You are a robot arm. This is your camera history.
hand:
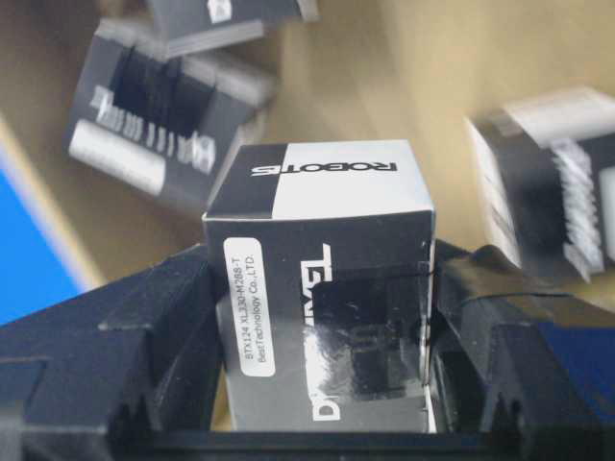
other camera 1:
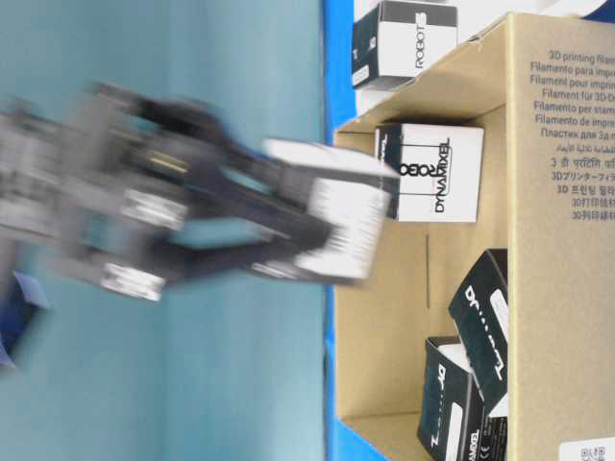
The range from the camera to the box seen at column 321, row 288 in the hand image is 12.6 centimetres.
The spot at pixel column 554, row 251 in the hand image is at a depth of 22.3 centimetres.
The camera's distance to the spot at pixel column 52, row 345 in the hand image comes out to 8.4 centimetres.
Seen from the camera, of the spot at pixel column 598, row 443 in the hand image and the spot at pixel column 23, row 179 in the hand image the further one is the spot at pixel column 23, row 179 in the hand image.
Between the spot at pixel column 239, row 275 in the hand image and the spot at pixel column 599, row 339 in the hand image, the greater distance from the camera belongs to the spot at pixel column 239, row 275 in the hand image.
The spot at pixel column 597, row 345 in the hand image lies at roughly 8.3 centimetres from the camera.
